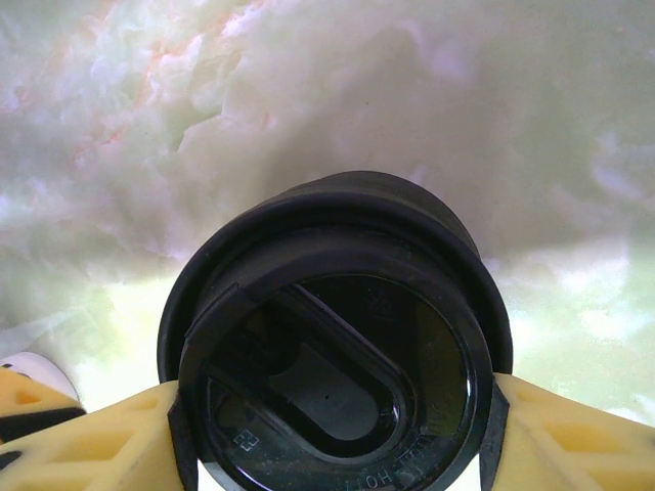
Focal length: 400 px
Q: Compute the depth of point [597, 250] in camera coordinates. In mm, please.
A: Somewhere near 127 mm.
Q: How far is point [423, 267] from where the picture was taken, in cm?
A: It's roughly 8.2 cm from the lens.
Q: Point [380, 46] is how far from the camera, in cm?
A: The depth is 13.0 cm.
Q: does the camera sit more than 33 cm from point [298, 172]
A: Nope
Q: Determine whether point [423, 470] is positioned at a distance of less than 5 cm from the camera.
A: Nope
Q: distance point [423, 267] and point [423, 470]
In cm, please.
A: Somewhere around 4.8 cm.
